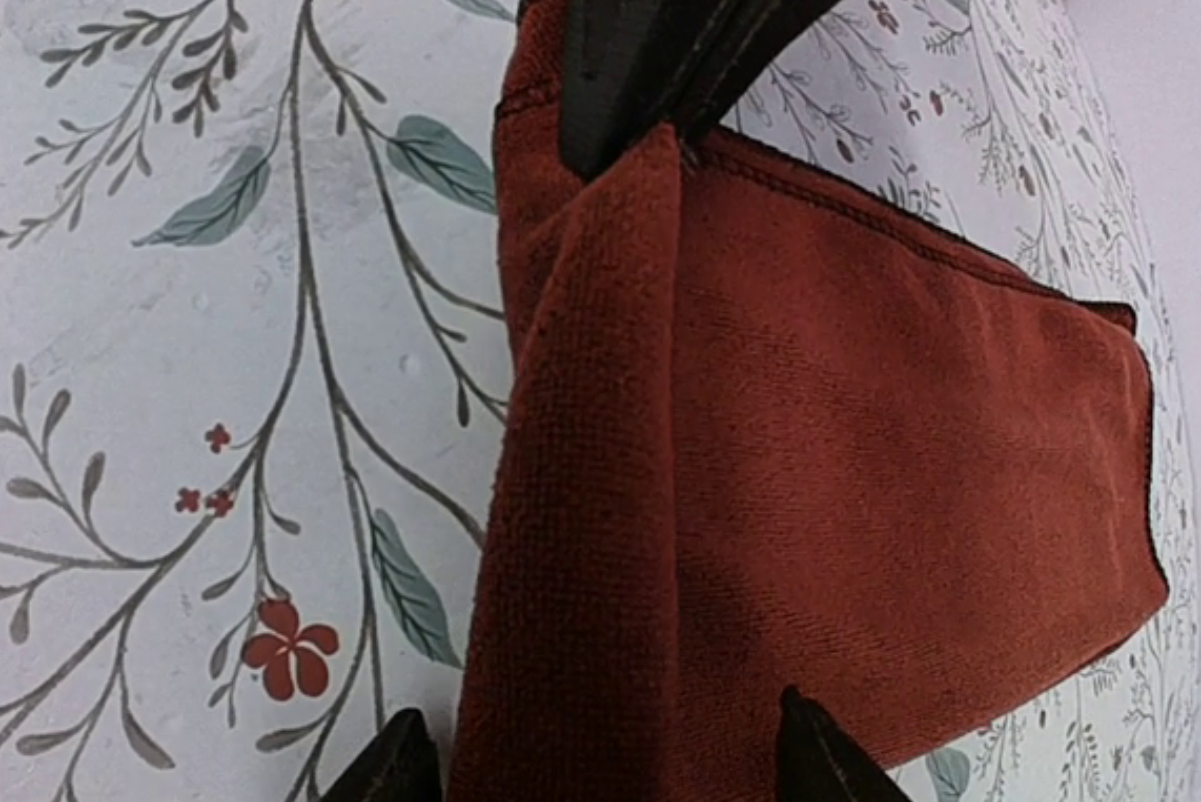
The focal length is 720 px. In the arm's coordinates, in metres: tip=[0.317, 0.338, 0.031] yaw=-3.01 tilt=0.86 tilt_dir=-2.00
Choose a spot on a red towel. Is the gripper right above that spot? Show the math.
Red towel: at (821, 451)
Where the gripper would land: (607, 738)
Offset right in the image ≈ 0.060 m
Offset up in the image ≈ 0.047 m
Image right, in the arm's axes = (cos(yaw), sin(yaw)) = (cos(-3.01), sin(-3.01)) = (-0.991, -0.131)
Image up, in the arm's axes = (-sin(yaw), cos(yaw)) = (0.131, -0.991)
Move = offset right × image right + offset up × image up = 0.060 × (-0.991, -0.131) + 0.047 × (0.131, -0.991) = (-0.053, -0.054) m
Goal = tip + move = (0.317, 0.338) + (-0.053, -0.054) = (0.264, 0.284) m
Distance to move = √((-0.053)² + (-0.054)²) = 0.076 m
Lined up (within 0.02 m)? 0.076 ≥ 0.02, so no
